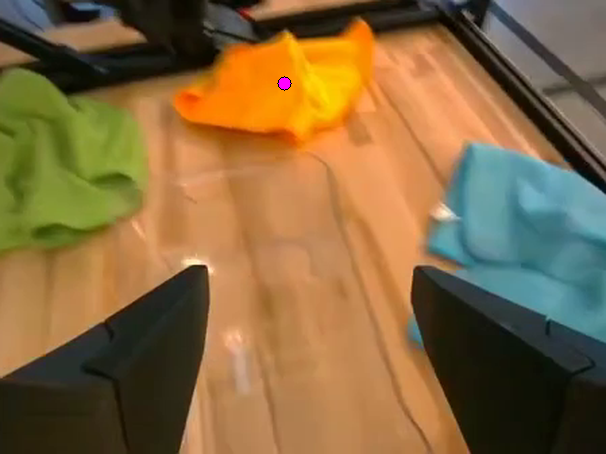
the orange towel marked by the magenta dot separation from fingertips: 433 mm
